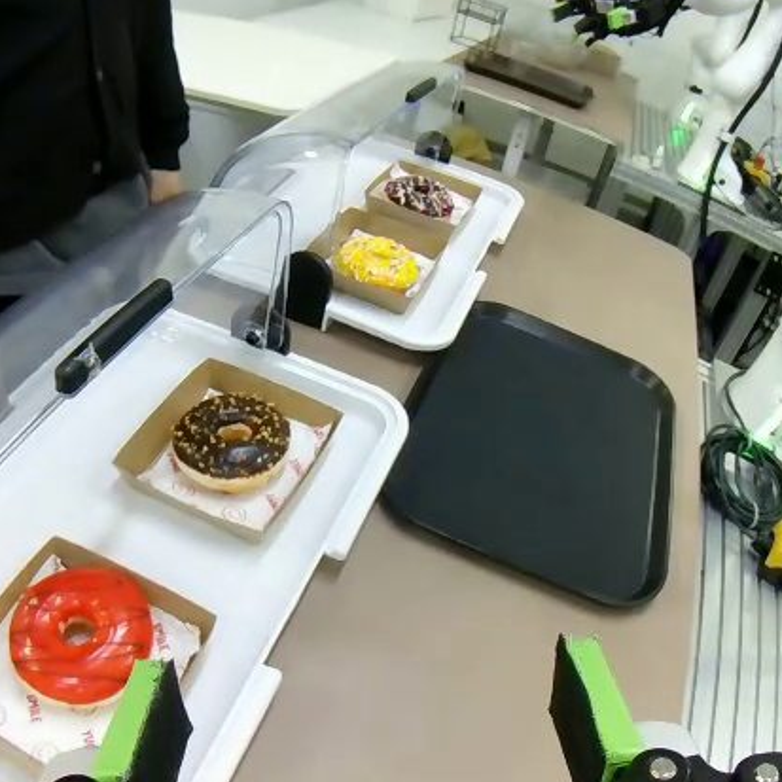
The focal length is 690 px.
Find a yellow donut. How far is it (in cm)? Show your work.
Position in the image: (373, 260)
Edge pixels: (337, 252), (417, 268)
Apparent span = sqrt((417 - 337)^2 + (268 - 252)^2) = 82 px
Real span ≈ 8.9 cm
Distance from the camera = focal length * real span / apparent span = 690 * 8.9 / 82 = 74.9 cm
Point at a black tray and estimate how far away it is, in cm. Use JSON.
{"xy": [538, 457], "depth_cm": 61.7}
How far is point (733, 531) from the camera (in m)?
0.80
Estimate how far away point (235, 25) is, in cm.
144.1
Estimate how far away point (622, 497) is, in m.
0.60
